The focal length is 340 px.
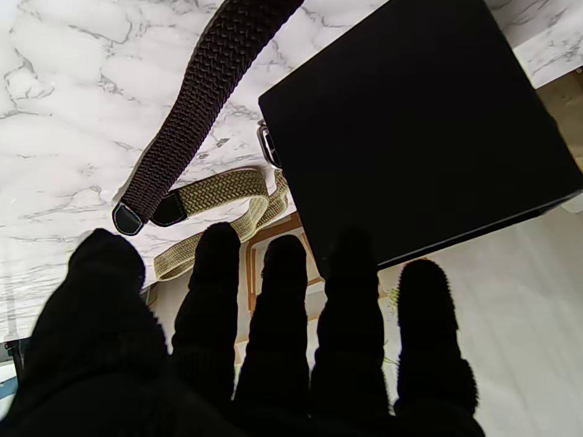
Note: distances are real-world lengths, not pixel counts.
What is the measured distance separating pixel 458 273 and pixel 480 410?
0.198 meters

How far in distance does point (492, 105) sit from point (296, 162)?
0.116 m

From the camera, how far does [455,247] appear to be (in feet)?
1.833

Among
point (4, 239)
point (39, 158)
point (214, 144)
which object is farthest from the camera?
point (4, 239)

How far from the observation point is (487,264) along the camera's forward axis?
0.536 m

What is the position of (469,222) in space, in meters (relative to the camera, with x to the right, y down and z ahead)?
(0.094, 0.002, 0.186)

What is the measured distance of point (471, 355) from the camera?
51.4 centimetres

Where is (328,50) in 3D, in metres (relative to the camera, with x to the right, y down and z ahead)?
(0.024, -0.110, 0.228)

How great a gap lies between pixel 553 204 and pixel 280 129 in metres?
0.165

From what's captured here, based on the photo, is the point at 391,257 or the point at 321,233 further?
the point at 321,233

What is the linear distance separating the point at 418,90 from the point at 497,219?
0.084 m

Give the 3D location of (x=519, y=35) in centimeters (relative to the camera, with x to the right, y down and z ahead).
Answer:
(18.9, -15.2, 29.8)

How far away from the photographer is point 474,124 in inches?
7.39

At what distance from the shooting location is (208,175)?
34.4 cm

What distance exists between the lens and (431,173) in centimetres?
19.6

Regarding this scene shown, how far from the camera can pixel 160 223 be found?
0.350m

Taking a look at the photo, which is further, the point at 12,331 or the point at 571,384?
the point at 12,331

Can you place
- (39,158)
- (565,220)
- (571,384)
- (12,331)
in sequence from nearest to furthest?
(39,158) → (571,384) → (565,220) → (12,331)

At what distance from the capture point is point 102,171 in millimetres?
274

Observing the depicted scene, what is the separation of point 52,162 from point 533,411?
63.8 cm

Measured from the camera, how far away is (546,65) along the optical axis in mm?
371

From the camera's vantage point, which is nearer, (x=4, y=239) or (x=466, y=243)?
(x=4, y=239)

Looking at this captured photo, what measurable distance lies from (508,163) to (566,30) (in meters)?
0.235
